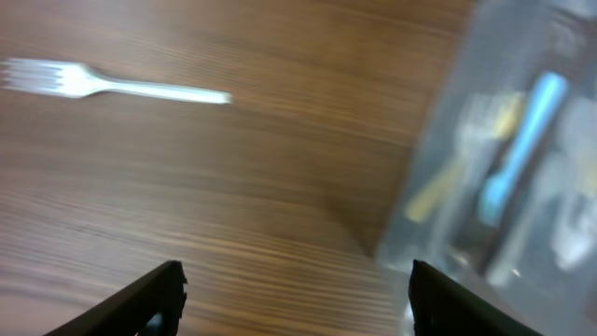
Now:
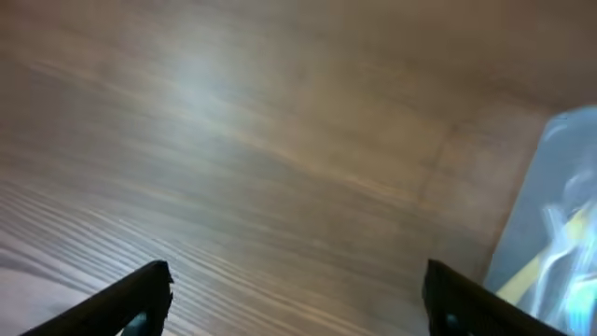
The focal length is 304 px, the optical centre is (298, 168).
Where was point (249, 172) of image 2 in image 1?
[97, 101]
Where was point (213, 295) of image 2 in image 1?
[95, 246]
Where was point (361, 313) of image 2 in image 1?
[261, 236]
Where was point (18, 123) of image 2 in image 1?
out of view
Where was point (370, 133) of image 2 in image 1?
[235, 31]
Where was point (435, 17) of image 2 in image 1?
out of view
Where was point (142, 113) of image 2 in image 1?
out of view
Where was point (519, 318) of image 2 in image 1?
on the gripper
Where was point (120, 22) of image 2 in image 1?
out of view
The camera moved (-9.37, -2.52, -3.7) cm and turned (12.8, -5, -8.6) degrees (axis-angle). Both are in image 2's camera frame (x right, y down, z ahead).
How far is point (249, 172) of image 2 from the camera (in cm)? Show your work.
Match in image 1: (97, 101)
Lens distortion: small
With the camera's turn undone = (97, 101) rotated by (-12.8, 5, 8.6) degrees = (145, 146)
Parallax in x = 145 − 249 = -104 px
Pixels from centre = 145 − 298 = -153 px
Depth = (focal length × move right − pixels from centre × move ahead) / parallax = (304 × (-9.37) − (-153) × (-3.7)) / (-104) = (-2848.48 − 566.1) / (-104) = -3414.58 / (-104) = 32.8 cm
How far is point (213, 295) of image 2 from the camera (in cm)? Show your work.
Match in image 1: (95, 246)
Lens distortion: small
With the camera's turn undone = (95, 246) rotated by (-12.8, 5, 8.6) degrees = (104, 286)
Parallax in x = 104 − 213 = -109 px
Pixels from centre = 104 − 298 = -194 px
Depth = (focal length × move right − pixels from centre × move ahead) / parallax = (304 × (-9.37) − (-194) × (-3.7)) / (-109) = (-2848.48 − 717.8) / (-109) = -3566.28 / (-109) = 32.7 cm
